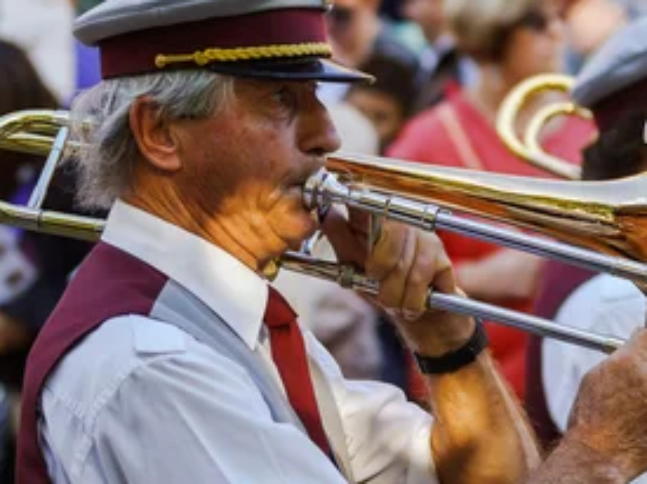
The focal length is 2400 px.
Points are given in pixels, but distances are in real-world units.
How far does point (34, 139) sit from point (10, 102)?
2.73 m

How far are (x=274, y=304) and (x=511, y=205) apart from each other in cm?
37

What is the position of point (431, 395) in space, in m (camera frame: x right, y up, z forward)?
(0.15, -0.21, 3.30)

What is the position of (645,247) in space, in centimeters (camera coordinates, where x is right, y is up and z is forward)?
(43, -1, 319)

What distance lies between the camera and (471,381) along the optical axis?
10.8ft

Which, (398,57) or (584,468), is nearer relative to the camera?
(584,468)

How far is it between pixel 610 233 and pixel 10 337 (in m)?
3.18

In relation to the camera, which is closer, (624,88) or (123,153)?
(123,153)

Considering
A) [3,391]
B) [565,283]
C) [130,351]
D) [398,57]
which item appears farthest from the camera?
[398,57]

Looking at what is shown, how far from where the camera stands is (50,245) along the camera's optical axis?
6.12 metres

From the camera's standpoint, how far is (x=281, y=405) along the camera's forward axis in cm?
296

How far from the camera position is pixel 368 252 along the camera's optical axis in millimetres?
3220

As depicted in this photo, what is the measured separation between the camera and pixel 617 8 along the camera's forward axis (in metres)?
7.44

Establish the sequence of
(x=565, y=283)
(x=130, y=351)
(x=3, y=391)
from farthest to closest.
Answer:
1. (x=3, y=391)
2. (x=565, y=283)
3. (x=130, y=351)

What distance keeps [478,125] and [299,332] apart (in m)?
3.03

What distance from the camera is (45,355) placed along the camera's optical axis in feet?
9.58

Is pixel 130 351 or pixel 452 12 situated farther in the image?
pixel 452 12

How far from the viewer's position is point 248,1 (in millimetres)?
2941

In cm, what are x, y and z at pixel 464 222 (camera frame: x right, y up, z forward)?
(18, 3, 311)

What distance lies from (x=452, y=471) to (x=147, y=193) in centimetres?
59

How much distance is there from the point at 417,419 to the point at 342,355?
3138 mm

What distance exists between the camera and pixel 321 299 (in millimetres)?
6411

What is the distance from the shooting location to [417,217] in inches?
123
